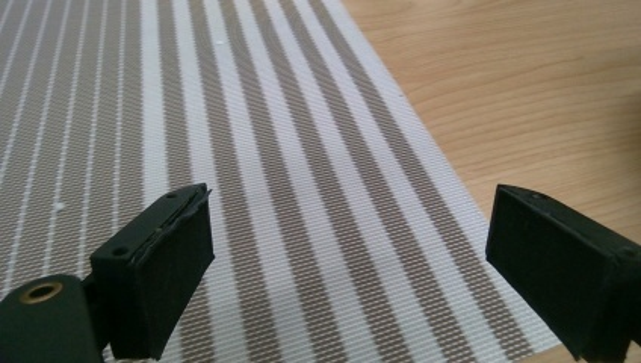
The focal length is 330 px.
[request] Is the placemat @ (287, 174) further away from the camera than the spot at (360, 269)? Answer yes or no.
[reply] yes
[request] What is the distance between the camera and the spot at (239, 99), in cm? A rough figure will do.
[reply] Roughly 19 centimeters from the viewpoint.
[request] Judging from the image, how far is the spot at (348, 40) from the spot at (575, 227), in cm? A rough figure will do.
[reply] Looks like 20 centimeters.
